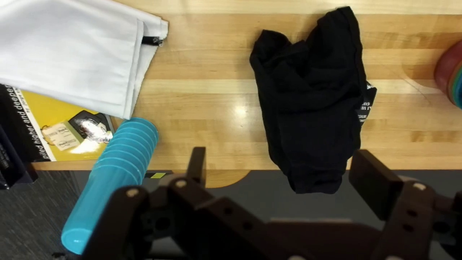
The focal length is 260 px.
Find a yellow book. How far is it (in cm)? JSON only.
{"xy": [65, 126], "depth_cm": 48.0}
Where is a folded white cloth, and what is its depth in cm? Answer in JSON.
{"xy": [72, 54], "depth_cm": 39.7}
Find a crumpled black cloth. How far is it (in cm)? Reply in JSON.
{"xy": [310, 101], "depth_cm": 34.5}
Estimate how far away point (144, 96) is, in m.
0.468
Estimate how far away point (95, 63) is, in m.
0.411
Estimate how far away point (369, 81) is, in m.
0.459
